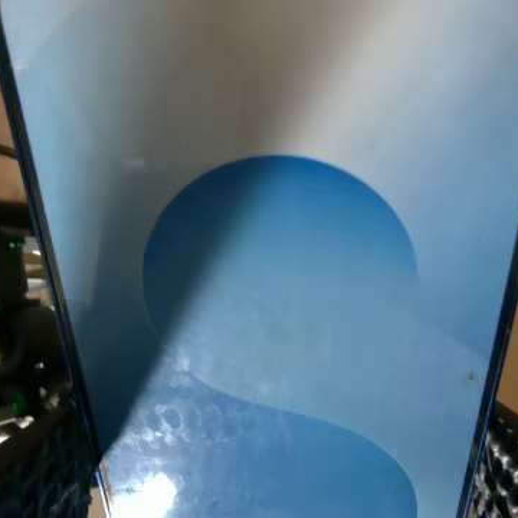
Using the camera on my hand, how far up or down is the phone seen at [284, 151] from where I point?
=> 2.2 inches up
